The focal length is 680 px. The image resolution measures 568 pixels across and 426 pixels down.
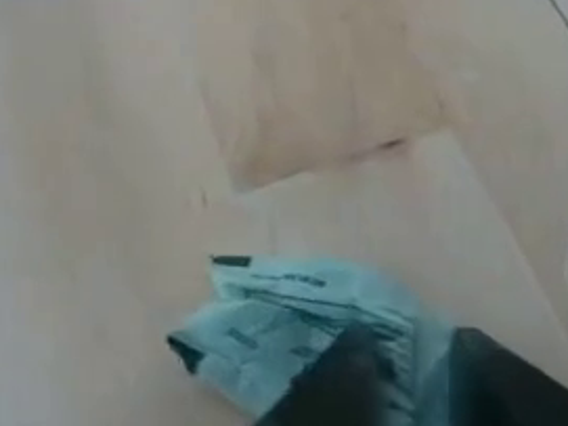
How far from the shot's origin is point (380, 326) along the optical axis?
104 millimetres

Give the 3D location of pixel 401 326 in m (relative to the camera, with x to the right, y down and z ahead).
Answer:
(0.018, 0.018, 0.104)

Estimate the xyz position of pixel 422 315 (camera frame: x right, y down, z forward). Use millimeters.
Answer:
(23, 17, 110)

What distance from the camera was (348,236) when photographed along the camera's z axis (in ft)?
0.398

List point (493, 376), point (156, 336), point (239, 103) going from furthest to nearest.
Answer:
point (239, 103) → point (156, 336) → point (493, 376)

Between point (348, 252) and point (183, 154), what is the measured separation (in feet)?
0.125

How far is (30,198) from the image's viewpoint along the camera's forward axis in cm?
13.2

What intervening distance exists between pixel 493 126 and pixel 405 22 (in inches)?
1.26

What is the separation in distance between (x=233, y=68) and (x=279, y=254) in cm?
4.4

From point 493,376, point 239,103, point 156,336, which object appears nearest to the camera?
point 493,376

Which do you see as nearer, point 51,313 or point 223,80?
point 51,313

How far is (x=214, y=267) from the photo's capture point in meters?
0.118

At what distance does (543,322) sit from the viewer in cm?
10.9

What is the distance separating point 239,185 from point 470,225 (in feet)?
0.141

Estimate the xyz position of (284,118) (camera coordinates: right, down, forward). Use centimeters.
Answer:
(0.0, -1.8, 13.5)

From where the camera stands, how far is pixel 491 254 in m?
0.116

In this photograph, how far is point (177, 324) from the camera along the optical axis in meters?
0.117

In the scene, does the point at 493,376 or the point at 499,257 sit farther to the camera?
the point at 499,257

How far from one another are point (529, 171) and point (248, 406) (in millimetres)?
66

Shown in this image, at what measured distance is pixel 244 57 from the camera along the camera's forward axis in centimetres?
14.4

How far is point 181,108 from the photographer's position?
13.9cm

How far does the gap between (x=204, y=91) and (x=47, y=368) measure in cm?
6.1

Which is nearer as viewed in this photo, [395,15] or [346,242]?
[346,242]
